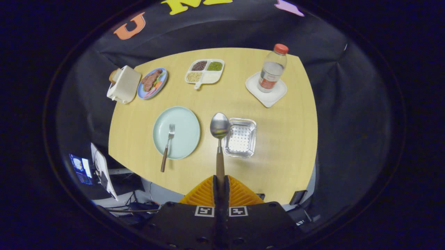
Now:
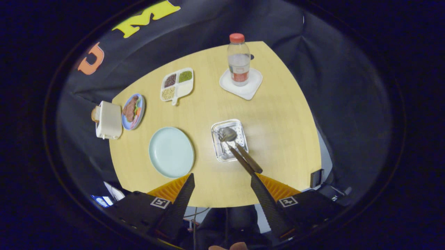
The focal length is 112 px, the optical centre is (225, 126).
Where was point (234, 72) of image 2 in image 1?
[264, 78]
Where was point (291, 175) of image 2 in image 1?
[277, 187]
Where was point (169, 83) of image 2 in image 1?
[197, 67]
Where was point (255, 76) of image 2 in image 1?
[280, 87]
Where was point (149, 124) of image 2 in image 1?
[164, 100]
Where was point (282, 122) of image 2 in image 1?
[289, 136]
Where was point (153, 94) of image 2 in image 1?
[178, 73]
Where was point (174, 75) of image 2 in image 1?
[205, 62]
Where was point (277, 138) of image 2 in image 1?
[279, 149]
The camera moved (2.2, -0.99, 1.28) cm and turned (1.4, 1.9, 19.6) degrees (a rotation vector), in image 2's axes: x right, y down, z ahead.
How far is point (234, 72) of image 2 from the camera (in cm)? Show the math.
Match in image 1: (264, 78)
Lens distortion: too large to triangulate
Depth: about 28.3 cm
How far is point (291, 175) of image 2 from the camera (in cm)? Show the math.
Match in image 1: (277, 187)
Lens distortion: too large to triangulate
Depth: about 27.8 cm
